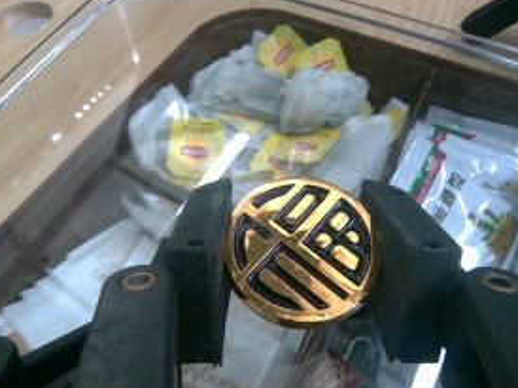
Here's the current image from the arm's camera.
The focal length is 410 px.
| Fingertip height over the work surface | 10.5 cm. |
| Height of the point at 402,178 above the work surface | 5.9 cm. |
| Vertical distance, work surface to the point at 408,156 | 6.2 cm. |
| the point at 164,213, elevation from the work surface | 5.2 cm. |
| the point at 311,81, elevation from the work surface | 6.0 cm. |
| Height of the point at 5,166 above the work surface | 0.0 cm. |
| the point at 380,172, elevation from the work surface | 5.1 cm. |
